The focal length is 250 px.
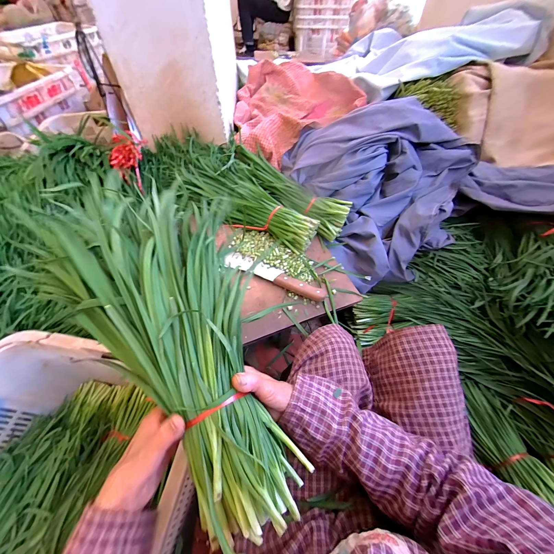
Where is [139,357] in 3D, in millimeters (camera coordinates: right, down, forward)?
(-152, 89, 274)

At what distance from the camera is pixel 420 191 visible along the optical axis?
682 millimetres

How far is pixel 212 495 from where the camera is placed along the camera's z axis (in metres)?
0.237

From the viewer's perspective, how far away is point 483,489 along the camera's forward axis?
0.263 meters

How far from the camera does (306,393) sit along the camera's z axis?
0.337 metres

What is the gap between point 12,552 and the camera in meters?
0.440

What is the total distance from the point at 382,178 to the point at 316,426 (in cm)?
66.7

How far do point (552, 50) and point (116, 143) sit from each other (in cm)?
173.6

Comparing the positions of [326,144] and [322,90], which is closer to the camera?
[326,144]

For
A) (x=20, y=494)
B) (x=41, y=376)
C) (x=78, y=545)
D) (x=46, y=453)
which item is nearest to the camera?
(x=78, y=545)

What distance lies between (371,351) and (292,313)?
0.186 meters

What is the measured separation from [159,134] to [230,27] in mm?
648

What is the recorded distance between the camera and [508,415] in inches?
24.03

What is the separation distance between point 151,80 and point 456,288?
101.8cm

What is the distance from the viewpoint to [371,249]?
0.640 metres

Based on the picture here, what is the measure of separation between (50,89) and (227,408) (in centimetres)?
181.1

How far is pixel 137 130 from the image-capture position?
74.4 centimetres

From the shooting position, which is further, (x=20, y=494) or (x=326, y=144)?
(x=326, y=144)

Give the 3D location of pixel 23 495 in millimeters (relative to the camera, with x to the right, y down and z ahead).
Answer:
(-481, 413, 469)

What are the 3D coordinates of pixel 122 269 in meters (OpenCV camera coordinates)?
(-0.187, -0.009, 0.300)

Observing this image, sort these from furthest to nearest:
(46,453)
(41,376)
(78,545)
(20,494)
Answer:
(41,376) → (46,453) → (20,494) → (78,545)

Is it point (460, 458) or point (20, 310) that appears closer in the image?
point (460, 458)

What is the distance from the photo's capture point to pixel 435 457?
12.06 inches
